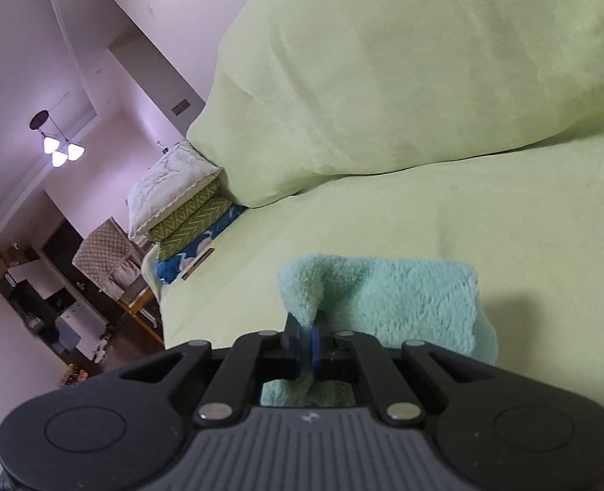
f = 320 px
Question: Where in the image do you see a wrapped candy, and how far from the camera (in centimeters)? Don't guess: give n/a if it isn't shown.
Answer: n/a

